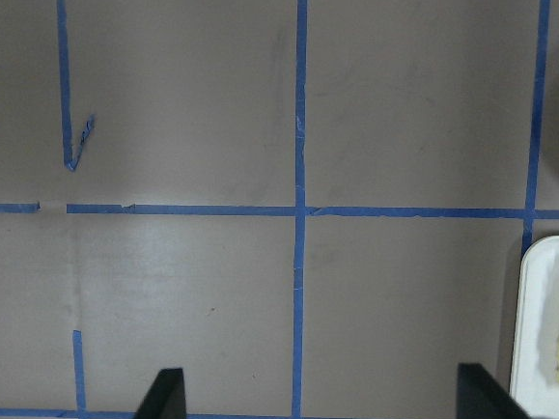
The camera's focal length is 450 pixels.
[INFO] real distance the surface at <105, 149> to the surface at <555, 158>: 47 cm
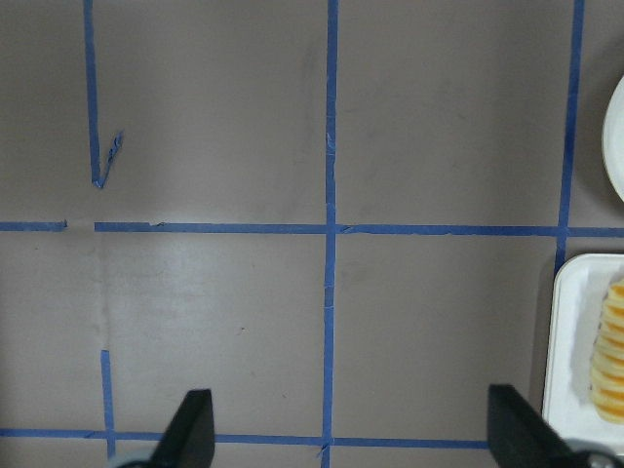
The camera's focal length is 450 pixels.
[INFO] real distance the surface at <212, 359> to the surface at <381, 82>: 34 cm
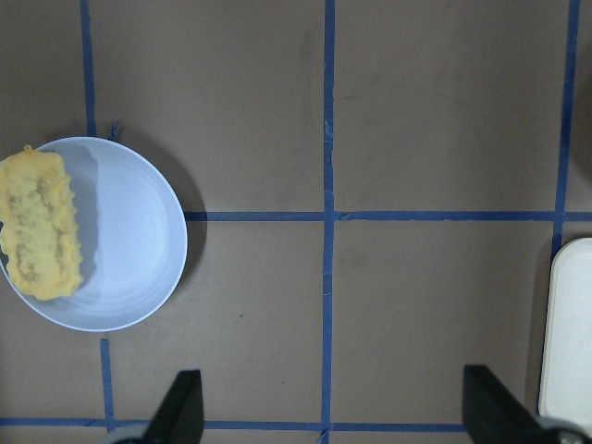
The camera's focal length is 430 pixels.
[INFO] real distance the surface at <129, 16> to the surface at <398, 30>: 27 cm
